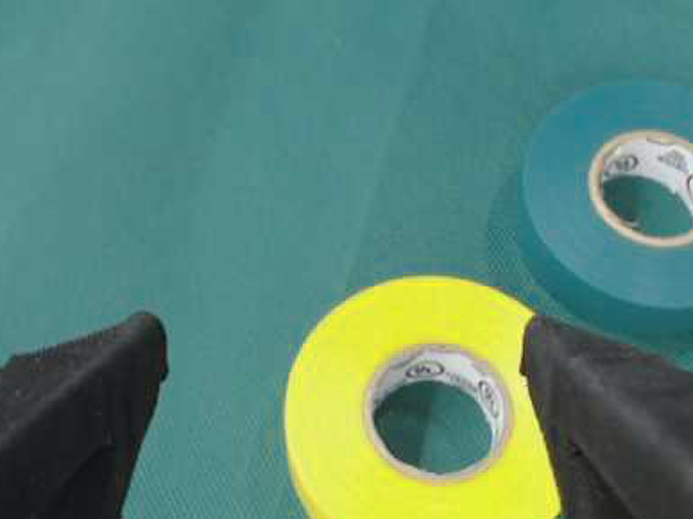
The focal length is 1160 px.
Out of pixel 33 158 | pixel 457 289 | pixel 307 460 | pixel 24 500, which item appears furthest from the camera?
pixel 33 158

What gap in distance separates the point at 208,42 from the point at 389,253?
9.1 centimetres

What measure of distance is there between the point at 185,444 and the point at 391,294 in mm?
65

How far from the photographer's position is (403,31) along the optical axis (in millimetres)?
364

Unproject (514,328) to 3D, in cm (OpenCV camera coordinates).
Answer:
(4.3, 1.7, 29.3)

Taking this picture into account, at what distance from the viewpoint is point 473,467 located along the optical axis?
0.275 meters

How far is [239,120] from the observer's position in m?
0.346

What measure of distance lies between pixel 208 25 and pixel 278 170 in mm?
58

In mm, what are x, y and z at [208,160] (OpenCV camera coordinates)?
(-40, -29, 339)

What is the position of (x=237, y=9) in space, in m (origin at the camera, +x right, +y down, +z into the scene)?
(-0.034, -0.078, 0.366)

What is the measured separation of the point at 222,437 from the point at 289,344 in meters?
0.031

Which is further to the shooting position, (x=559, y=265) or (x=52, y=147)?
(x=52, y=147)

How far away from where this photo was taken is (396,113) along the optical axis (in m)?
0.349

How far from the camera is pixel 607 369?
125 mm

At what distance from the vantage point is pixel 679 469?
99 millimetres

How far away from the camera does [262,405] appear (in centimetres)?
30.2

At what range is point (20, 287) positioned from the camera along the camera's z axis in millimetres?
316

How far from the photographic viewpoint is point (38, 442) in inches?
4.37

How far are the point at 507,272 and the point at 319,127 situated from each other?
0.071 metres

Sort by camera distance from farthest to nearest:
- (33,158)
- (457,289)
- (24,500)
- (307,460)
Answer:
(33,158), (457,289), (307,460), (24,500)

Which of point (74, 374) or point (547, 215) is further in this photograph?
point (547, 215)

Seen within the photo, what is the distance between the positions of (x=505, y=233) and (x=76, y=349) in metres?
0.212

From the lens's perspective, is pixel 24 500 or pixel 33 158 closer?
pixel 24 500
